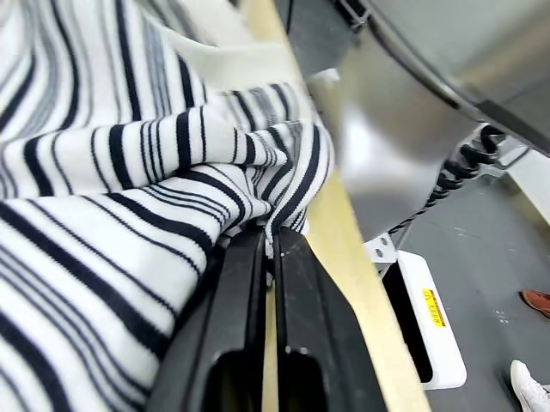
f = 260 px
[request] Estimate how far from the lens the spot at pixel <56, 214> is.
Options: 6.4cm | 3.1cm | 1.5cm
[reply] 6.4cm
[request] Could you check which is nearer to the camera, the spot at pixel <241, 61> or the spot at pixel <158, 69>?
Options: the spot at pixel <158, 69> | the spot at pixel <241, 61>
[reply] the spot at pixel <158, 69>
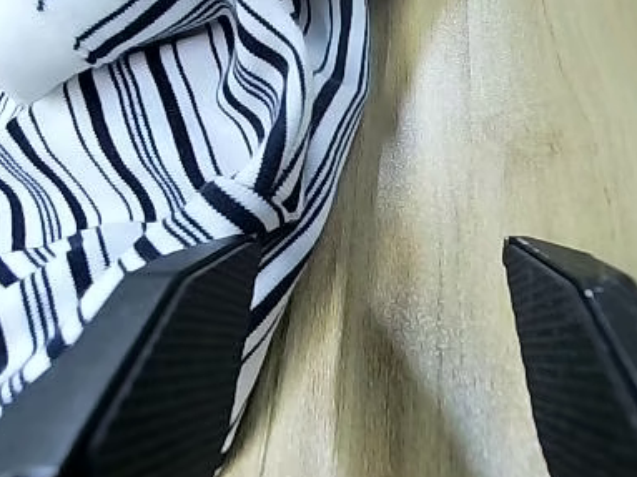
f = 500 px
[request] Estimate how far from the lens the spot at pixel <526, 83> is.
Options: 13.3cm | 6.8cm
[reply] 13.3cm
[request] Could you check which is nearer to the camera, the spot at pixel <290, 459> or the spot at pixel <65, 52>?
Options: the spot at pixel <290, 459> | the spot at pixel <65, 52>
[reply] the spot at pixel <290, 459>
